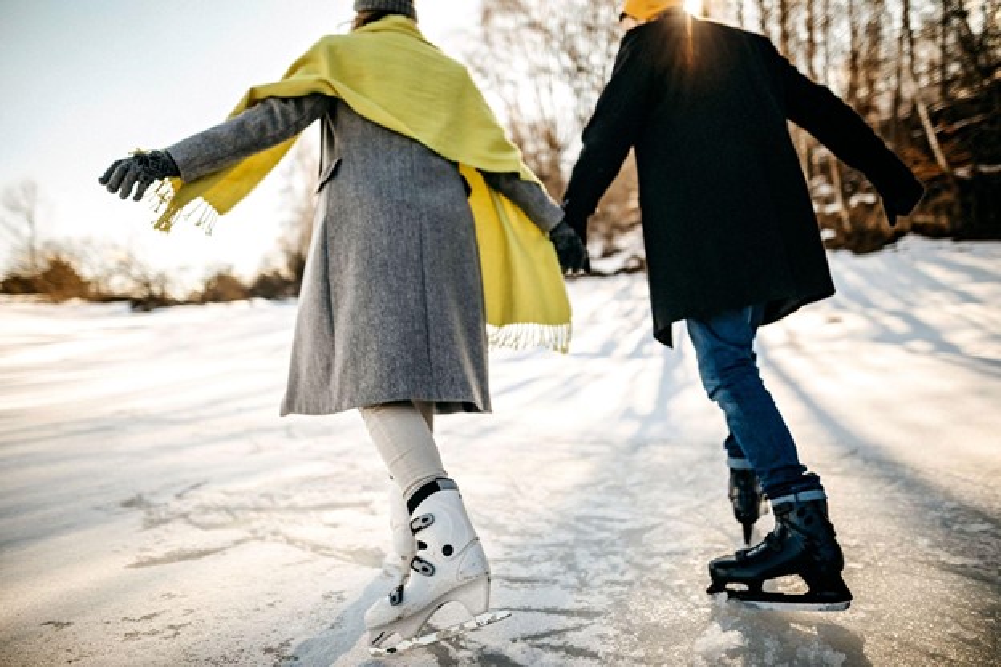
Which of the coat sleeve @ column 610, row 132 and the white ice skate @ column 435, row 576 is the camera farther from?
coat sleeve

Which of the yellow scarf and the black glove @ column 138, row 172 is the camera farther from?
yellow scarf

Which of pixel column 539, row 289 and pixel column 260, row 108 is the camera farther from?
pixel column 539, row 289

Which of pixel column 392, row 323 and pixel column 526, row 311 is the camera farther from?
pixel column 526, row 311

